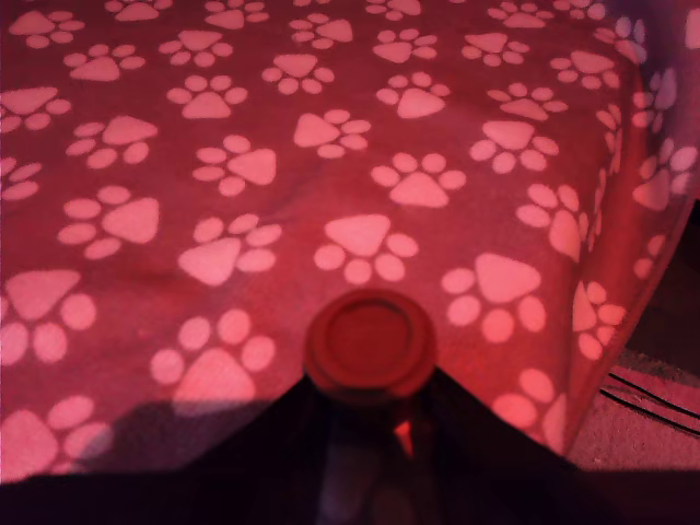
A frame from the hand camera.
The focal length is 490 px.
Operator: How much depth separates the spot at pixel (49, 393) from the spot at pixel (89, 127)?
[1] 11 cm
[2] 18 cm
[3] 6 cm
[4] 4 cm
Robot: [3] 6 cm
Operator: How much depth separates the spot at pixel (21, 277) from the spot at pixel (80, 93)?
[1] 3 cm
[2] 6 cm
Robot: [2] 6 cm
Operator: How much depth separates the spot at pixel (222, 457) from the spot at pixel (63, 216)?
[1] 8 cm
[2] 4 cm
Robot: [1] 8 cm
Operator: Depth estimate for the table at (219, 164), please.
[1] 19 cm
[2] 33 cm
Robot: [1] 19 cm
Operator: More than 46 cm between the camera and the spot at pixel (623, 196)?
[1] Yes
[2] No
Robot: [2] No
